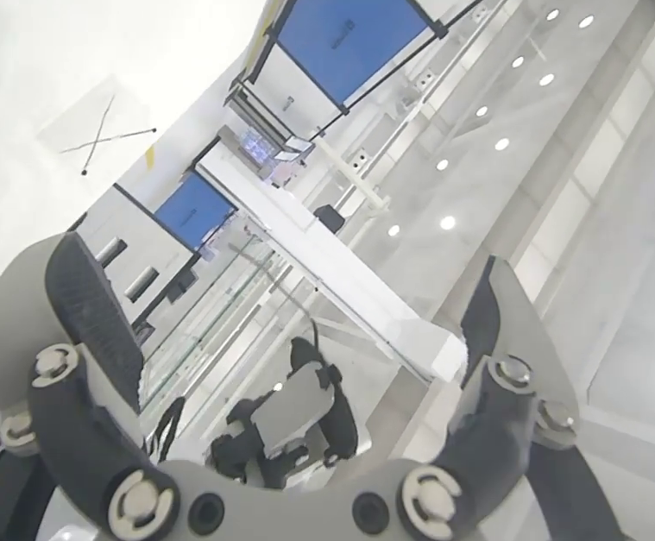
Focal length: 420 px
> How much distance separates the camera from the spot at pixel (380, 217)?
5.06 m
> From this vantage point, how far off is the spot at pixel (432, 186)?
5.03 m
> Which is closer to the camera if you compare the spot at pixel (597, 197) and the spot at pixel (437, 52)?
the spot at pixel (597, 197)
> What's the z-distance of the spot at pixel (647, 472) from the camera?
2.47 m
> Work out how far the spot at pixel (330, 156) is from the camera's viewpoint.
4.47 m
